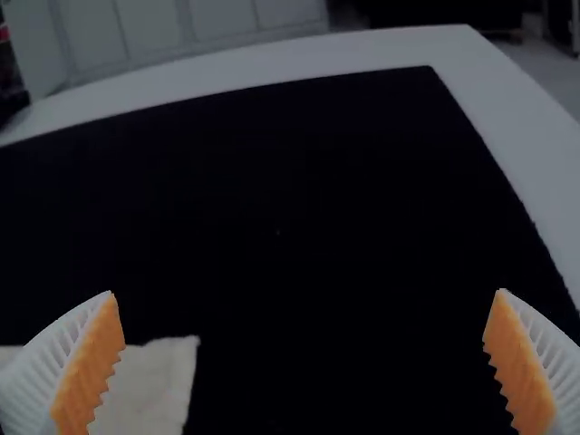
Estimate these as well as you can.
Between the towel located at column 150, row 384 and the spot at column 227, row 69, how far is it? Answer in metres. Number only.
0.682
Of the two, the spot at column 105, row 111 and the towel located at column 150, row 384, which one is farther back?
spot at column 105, row 111
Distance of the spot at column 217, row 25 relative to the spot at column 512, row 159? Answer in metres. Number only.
3.221
